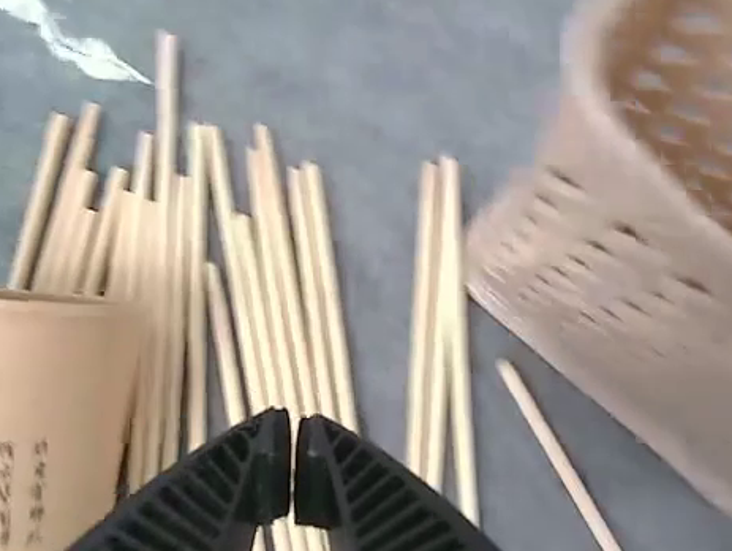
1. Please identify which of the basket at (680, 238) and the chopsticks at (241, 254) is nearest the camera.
the basket
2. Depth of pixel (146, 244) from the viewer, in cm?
around 27.0 centimetres
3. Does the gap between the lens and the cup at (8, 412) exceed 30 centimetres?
nope
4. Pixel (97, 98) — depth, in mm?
around 286 millimetres
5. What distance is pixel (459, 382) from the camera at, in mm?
around 259 millimetres
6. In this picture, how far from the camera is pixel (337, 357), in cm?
around 25.7 centimetres
